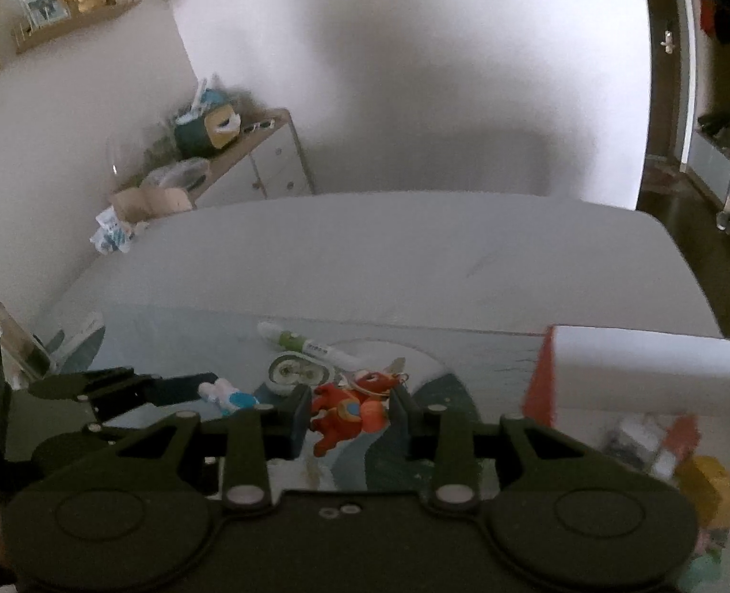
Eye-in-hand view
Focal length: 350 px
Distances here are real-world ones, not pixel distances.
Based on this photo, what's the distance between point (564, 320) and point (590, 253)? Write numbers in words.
seventeen centimetres
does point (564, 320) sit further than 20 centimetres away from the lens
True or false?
true
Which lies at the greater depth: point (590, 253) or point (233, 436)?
point (590, 253)
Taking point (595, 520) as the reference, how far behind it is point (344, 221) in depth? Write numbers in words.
fifty centimetres
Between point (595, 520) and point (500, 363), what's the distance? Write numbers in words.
twenty-nine centimetres
